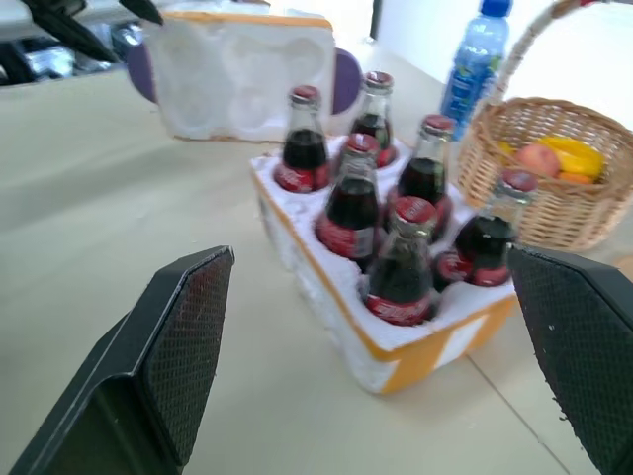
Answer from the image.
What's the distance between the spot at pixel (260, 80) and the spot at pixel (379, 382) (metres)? 0.423
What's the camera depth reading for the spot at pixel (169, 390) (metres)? 0.064
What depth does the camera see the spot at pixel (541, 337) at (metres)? 0.086
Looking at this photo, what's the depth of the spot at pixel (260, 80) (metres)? 0.537
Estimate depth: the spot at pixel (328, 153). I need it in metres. 0.398
